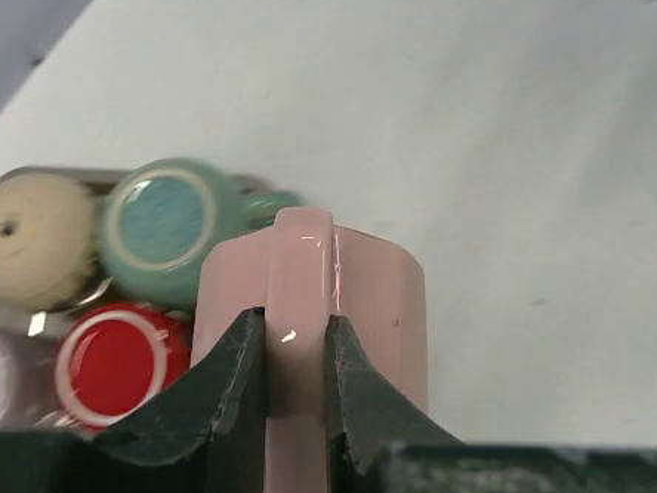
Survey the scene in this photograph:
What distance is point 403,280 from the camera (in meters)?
0.190

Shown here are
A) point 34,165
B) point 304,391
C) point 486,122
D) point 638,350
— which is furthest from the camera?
point 34,165

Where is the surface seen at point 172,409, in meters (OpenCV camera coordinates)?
(-0.023, 0.024, 0.085)

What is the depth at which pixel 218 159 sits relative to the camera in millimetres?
481

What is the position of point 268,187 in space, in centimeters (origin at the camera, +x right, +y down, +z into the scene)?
(-4.8, -4.7, 46.8)

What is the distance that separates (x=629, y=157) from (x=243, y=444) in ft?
1.442

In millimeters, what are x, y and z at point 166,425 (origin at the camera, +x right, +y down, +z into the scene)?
(-22, 24, 78)

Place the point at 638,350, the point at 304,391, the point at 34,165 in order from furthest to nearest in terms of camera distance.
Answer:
the point at 34,165
the point at 638,350
the point at 304,391

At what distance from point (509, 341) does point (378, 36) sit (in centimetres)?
27.3

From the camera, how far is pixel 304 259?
5.53 inches

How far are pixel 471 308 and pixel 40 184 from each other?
31.8 cm

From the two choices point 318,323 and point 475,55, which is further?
point 475,55

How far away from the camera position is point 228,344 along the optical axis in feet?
0.388

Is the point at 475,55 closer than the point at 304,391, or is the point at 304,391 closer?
the point at 304,391

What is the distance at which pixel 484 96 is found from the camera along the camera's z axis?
0.471 m

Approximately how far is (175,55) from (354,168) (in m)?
0.194

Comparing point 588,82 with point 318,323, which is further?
point 588,82

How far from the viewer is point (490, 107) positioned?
1.536 feet

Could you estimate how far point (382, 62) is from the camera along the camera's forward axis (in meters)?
0.489

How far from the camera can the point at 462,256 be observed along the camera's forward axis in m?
0.438

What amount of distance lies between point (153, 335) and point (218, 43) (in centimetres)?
27.9

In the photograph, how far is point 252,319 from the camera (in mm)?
135

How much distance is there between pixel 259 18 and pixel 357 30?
8.8 centimetres
